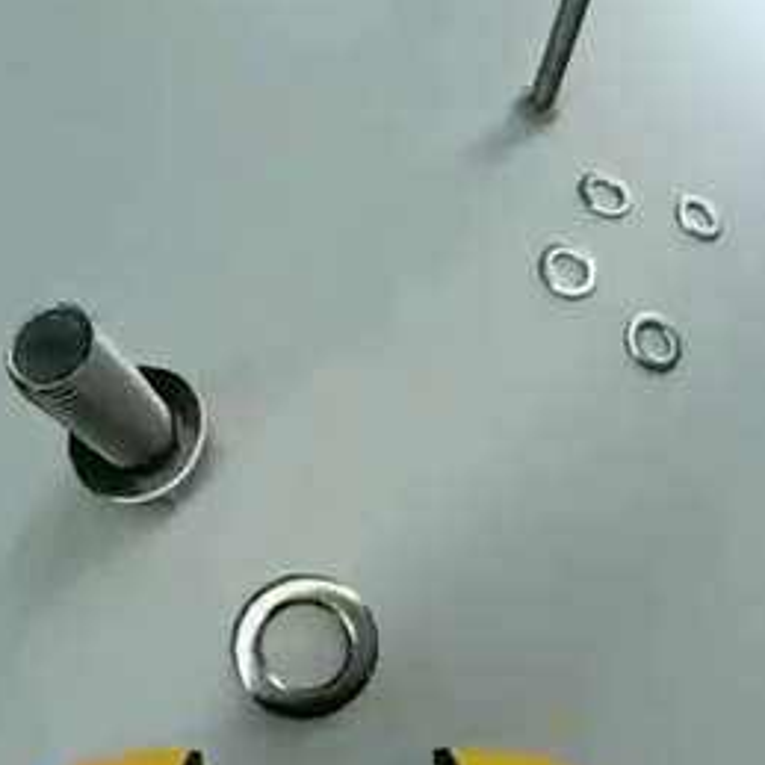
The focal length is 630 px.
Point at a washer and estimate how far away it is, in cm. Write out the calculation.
Location: (302, 701)
Edges: (254, 697), (356, 594)
Apparent size = √((356 − 254)² + (697 − 594)²) = 145 px
Real size ≈ 3.7 cm
Depth = focal length × real size / apparent size = 630 × 3.7 / 145 = 16.1 cm
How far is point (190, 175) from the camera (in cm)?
19.1
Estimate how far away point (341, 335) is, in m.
0.174
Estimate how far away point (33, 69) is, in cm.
21.3
